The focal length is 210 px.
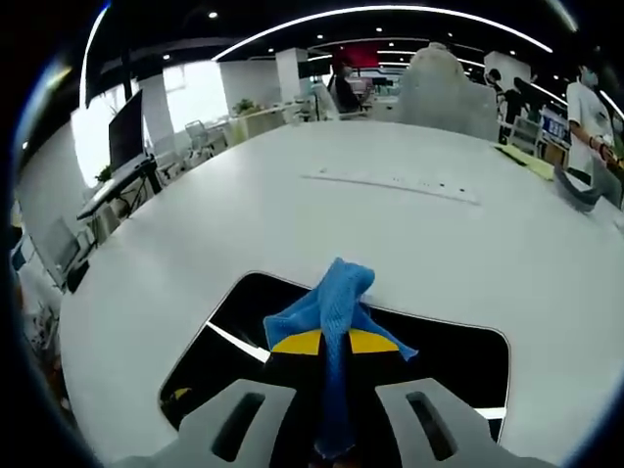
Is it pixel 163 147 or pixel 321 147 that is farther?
pixel 163 147

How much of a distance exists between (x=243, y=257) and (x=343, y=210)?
0.129 m

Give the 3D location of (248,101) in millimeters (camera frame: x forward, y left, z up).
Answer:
(3371, 1308, 2642)

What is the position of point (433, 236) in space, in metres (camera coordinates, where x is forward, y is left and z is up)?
(0.189, -0.126, -0.002)

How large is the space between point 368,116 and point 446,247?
2.069m

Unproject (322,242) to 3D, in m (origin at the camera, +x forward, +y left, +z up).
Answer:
(0.209, -0.011, -0.008)

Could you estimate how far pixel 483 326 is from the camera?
102 mm

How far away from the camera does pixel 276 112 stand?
351.6 cm

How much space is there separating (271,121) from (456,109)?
363.4 cm

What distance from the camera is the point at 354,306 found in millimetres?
110

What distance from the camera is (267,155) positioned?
50.7 cm

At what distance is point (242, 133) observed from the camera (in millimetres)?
3323

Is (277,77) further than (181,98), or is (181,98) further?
(277,77)

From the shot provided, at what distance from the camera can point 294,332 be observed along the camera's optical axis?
0.120 metres

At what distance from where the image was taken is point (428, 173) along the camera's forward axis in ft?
1.003

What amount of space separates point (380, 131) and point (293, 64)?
19.576ft

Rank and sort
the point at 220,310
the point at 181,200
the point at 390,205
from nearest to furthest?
the point at 220,310 < the point at 390,205 < the point at 181,200

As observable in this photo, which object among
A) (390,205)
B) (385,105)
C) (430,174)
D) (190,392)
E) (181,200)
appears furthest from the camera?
(385,105)

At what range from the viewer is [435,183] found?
0.902 feet

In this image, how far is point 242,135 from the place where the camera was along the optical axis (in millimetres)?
3347

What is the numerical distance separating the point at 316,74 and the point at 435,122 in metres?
3.141

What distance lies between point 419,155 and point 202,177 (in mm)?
531

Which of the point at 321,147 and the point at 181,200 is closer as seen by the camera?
the point at 181,200
